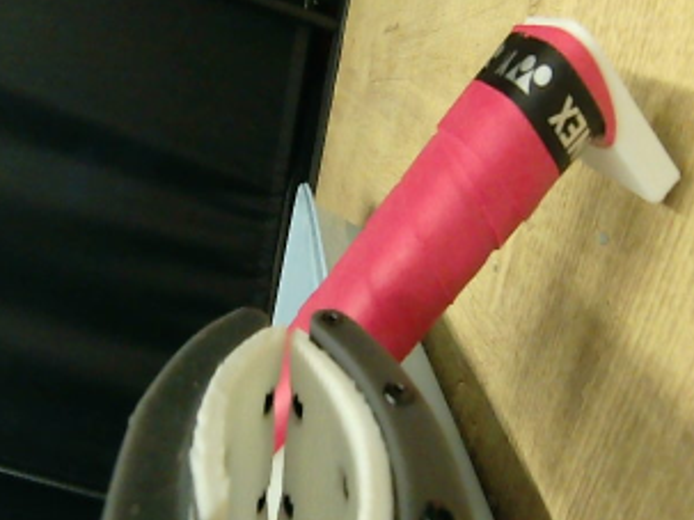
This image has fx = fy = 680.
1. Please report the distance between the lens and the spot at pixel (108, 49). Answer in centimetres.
65 cm
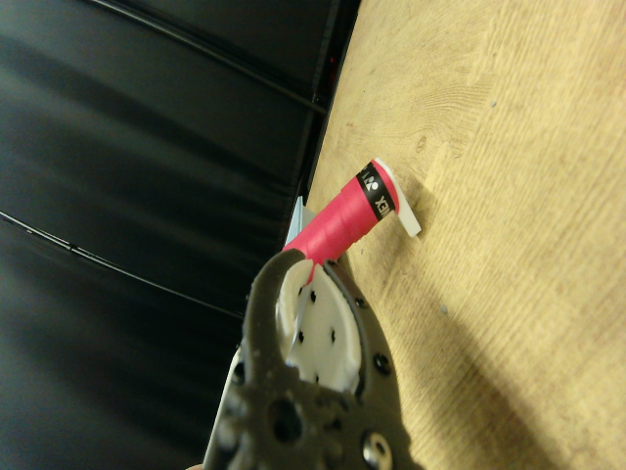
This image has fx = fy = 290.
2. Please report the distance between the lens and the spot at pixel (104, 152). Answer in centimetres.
64 cm
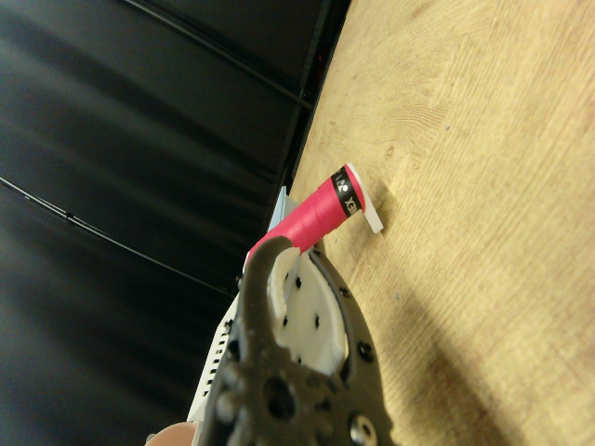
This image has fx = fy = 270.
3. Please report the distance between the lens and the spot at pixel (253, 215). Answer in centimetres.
71 cm
